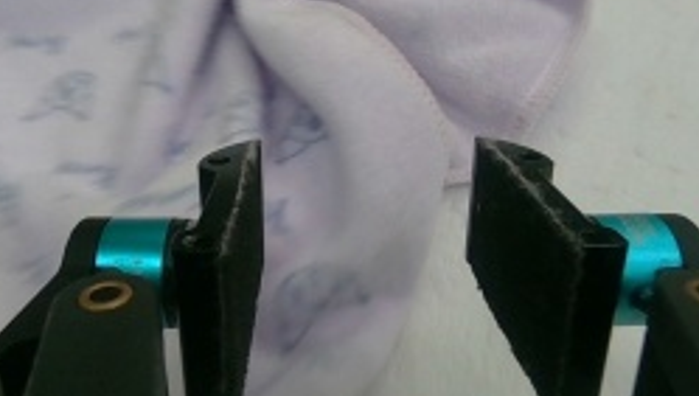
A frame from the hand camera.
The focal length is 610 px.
[request] The point at (x=663, y=66) or the towel at (x=357, y=99): which one is nearer the camera?
[reply] The towel at (x=357, y=99) is closer.
[request] Relative to the camera, is the point at (x=276, y=181) nearer than the point at (x=122, y=248)?
[reply] No.
[request] Between the point at (x=181, y=262) and the point at (x=397, y=394), what's closest to the camera?
[reply] Going with the point at (x=181, y=262).
[request] Guess how far the point at (x=147, y=240) is from the lens. (Unit: m) Roughly is fine.
[reply] Its depth is about 0.08 m.
[request] The point at (x=35, y=57) is how far from the camera (m)? Roughly is fine.
[reply] 0.23 m.
